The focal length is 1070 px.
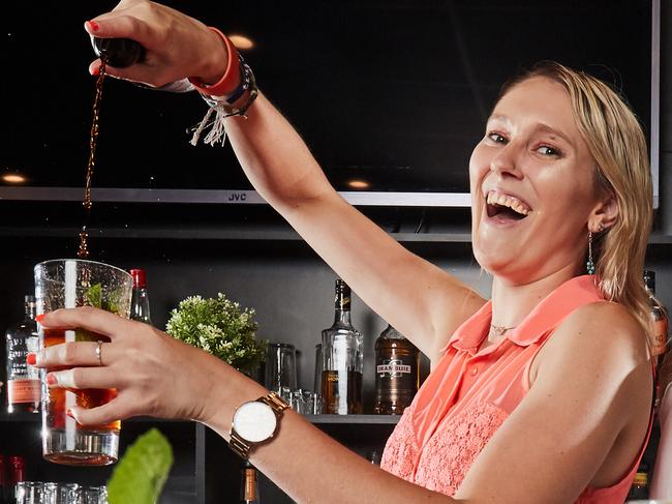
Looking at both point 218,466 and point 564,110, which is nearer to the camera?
point 564,110

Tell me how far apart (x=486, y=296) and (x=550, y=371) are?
1.53 meters

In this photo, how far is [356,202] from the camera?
2.46 meters

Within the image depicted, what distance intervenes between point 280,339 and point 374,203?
0.41 metres

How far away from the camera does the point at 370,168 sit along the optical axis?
2.51 m

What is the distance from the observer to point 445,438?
1240 millimetres

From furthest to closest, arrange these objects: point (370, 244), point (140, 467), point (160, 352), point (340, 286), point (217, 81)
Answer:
point (340, 286) > point (370, 244) > point (217, 81) > point (160, 352) > point (140, 467)

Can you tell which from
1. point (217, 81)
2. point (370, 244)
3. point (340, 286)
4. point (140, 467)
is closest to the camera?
point (140, 467)

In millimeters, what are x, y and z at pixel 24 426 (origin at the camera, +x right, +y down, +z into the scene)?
(-711, 398, 2438)

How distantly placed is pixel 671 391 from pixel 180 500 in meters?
1.31

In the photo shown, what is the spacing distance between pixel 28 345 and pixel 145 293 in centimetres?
29

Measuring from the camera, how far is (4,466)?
2408 mm

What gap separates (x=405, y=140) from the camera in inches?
99.4

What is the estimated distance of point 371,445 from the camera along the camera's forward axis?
2.53m

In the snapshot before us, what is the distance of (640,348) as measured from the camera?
1.10 meters

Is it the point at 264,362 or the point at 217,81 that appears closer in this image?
the point at 217,81

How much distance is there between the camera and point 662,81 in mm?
2621

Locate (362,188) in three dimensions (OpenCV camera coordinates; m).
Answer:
(0.06, -0.15, 2.50)

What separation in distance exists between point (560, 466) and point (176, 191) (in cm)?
165

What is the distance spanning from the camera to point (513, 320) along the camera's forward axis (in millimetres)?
1362

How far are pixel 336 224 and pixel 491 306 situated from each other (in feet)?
0.78

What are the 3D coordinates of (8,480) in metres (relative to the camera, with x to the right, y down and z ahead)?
(-0.73, 0.51, 2.40)

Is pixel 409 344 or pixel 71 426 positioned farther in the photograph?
pixel 409 344
